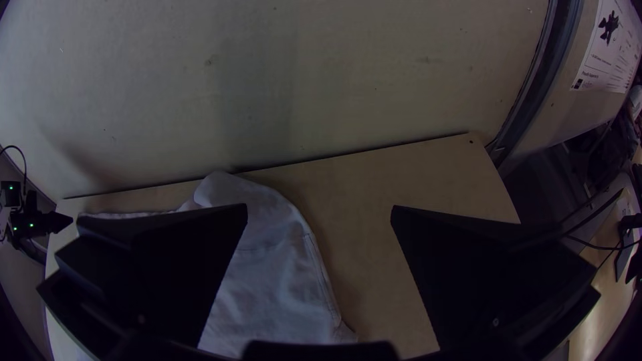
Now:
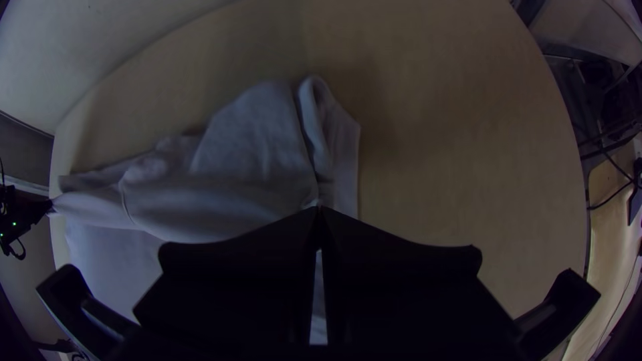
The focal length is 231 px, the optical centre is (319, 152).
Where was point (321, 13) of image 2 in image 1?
[326, 208]
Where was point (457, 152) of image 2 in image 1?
[425, 323]
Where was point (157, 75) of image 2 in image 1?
hidden
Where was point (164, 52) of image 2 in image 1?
[180, 204]
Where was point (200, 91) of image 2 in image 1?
hidden
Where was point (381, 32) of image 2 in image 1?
[375, 231]
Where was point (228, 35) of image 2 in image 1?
hidden
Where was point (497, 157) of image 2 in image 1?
hidden
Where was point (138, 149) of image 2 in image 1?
hidden
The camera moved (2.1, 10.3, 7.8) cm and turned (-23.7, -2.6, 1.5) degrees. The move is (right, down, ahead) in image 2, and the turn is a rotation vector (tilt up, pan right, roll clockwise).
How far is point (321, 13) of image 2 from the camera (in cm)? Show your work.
In image 1: (326, 208)
Lens distortion: too large to triangulate
Depth ≈ 22.5 cm
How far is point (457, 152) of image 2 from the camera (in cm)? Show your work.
In image 1: (425, 323)
Lens distortion: too large to triangulate
Depth ≈ 16.9 cm
